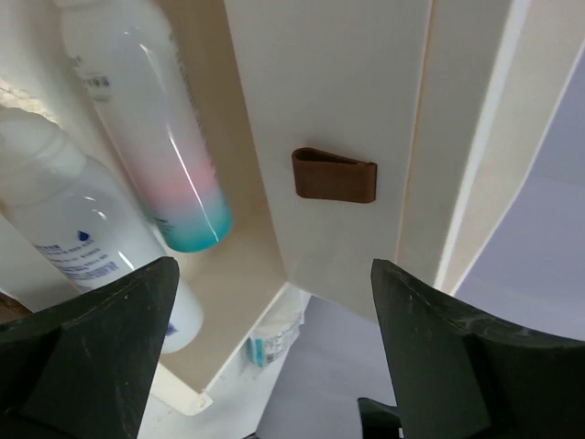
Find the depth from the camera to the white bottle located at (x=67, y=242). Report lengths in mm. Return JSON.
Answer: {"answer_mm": 141}
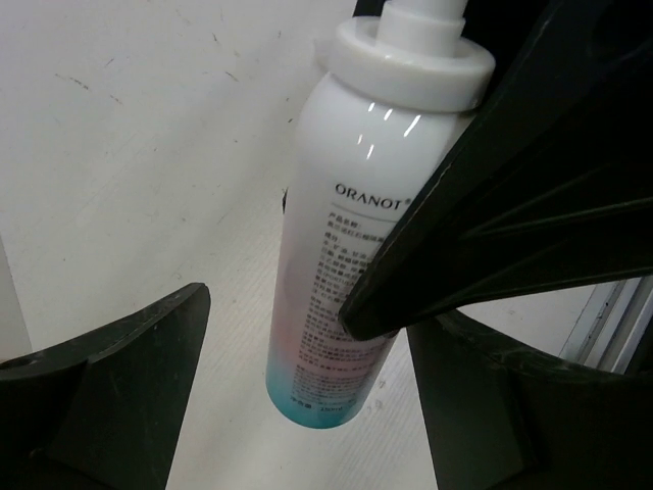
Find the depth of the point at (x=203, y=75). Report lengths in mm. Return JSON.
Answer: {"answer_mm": 362}
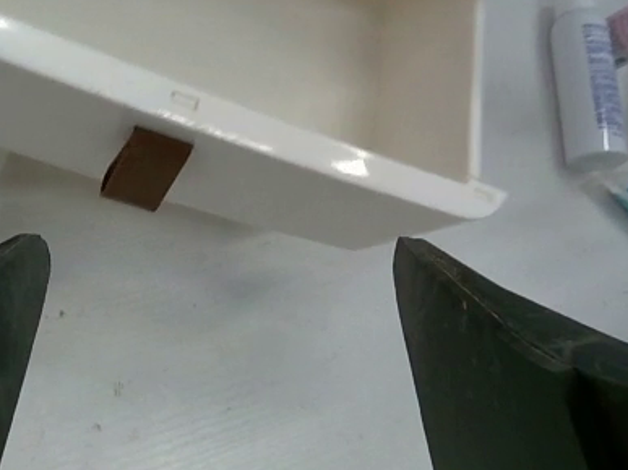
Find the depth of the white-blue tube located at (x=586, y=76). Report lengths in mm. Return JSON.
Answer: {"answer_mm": 515}
